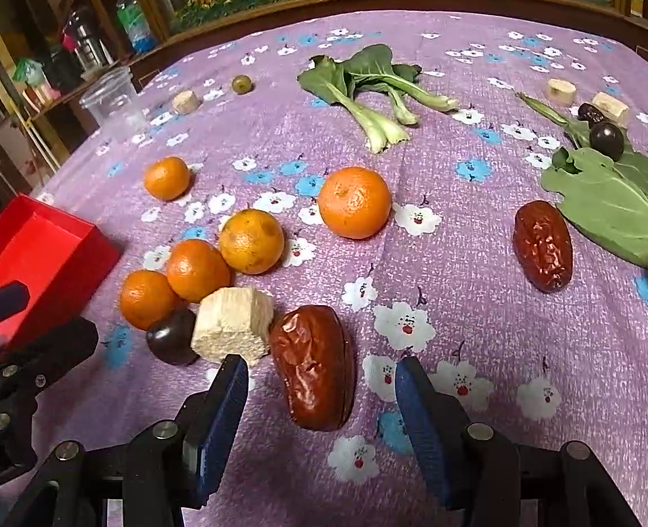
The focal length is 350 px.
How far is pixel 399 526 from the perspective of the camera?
93mm

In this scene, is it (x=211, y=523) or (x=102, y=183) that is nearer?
(x=211, y=523)

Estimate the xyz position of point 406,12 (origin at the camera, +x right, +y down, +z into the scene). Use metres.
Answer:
(0.132, -0.400, 0.435)

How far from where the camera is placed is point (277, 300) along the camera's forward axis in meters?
0.17

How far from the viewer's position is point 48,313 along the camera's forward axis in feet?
0.56

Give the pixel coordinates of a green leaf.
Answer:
(619, 205)

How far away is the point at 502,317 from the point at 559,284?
0.03m

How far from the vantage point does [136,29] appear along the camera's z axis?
1041mm

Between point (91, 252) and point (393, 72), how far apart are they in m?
0.29

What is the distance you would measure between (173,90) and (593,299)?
0.55 metres

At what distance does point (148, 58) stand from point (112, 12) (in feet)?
1.05

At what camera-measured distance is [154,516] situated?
0.151ft

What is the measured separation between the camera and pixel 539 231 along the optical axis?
0.440 ft

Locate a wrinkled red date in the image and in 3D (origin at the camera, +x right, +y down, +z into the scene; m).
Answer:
(317, 366), at (-0.002, 0.035, 0.116)

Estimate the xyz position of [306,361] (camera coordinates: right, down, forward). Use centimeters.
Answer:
(-0.6, 3.4, 11.7)

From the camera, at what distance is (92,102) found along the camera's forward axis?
316 millimetres

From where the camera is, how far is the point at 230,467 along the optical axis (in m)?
0.12

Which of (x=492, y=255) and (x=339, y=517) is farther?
(x=492, y=255)
